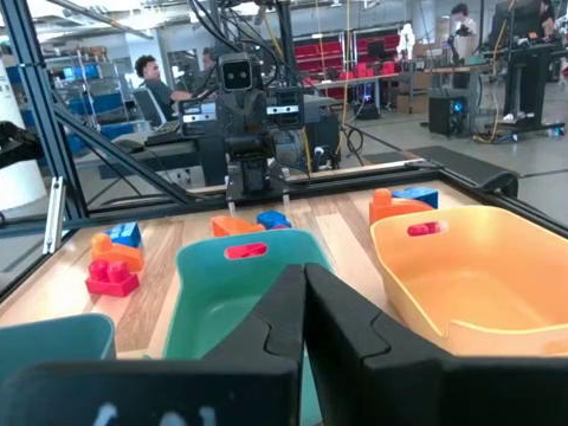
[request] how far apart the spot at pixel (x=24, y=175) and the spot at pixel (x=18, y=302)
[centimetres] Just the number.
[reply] 378.2
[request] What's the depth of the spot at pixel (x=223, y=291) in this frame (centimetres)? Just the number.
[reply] 42.6
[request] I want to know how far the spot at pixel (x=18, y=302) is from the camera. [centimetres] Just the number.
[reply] 49.4
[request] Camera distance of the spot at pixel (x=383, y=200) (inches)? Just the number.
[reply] 22.6
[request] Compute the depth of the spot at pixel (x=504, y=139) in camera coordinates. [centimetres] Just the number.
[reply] 421.6
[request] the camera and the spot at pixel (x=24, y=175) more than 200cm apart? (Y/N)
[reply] Y
